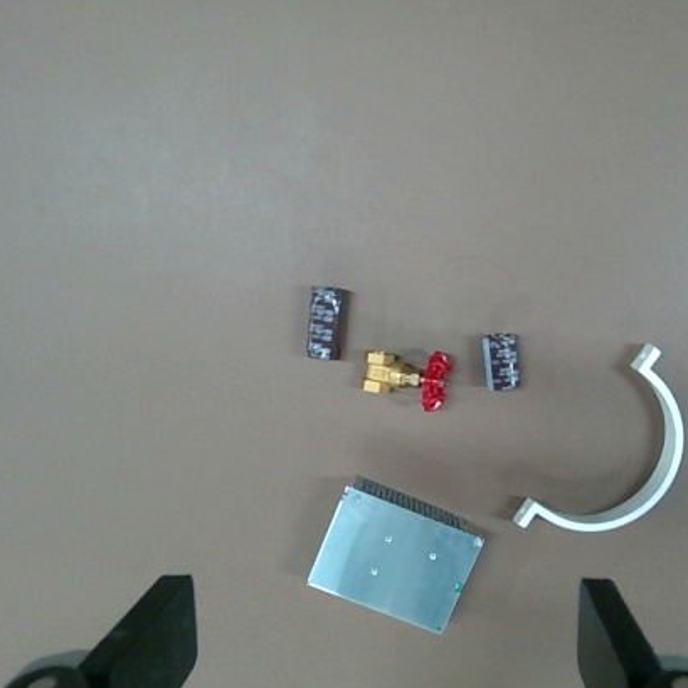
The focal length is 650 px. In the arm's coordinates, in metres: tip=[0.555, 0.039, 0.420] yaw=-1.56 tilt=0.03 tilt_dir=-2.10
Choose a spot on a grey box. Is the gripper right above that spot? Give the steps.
Grey box: at (397, 554)
Going straight down, the gripper lands at: (406, 388)
Offset right in the picture ≈ -0.010 m
Offset up in the picture ≈ -0.141 m
Picture right, in the arm's axes = (cos(yaw), sin(yaw)) = (cos(-1.56), sin(-1.56)) = (0.011, -1.000)
Picture up, in the arm's axes = (-sin(yaw), cos(yaw)) = (1.000, 0.011)
Move = offset right × picture right + offset up × picture up = -0.010 × (0.011, -1.000) + (-0.141) × (1.000, 0.011) = (-0.141, 0.008) m
New position = tip + move = (0.555, 0.039) + (-0.141, 0.008) = (0.414, 0.047) m
Distance to move = √((-0.141)² + 0.008²) = 0.141 m
Lined up (within 0.02 m)? 0.141 ≥ 0.02, so no
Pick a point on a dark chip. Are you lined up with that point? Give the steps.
Dark chip: at (327, 327)
Going straight down, the gripper lands at: (406, 388)
Offset right in the picture ≈ -0.065 m
Offset up in the picture ≈ 0.058 m
Picture right, in the arm's axes = (cos(yaw), sin(yaw)) = (cos(-1.56), sin(-1.56)) = (0.011, -1.000)
Picture up, in the arm's axes = (-sin(yaw), cos(yaw)) = (1.000, 0.011)
Move = offset right × picture right + offset up × picture up = -0.065 × (0.011, -1.000) + 0.058 × (1.000, 0.011) = (0.057, 0.066) m
New position = tip + move = (0.555, 0.039) + (0.057, 0.066) = (0.612, 0.105) m
Distance to move = √(0.057² + 0.066²) = 0.087 m
Lined up (within 0.02 m)? 0.087 ≥ 0.02, so no
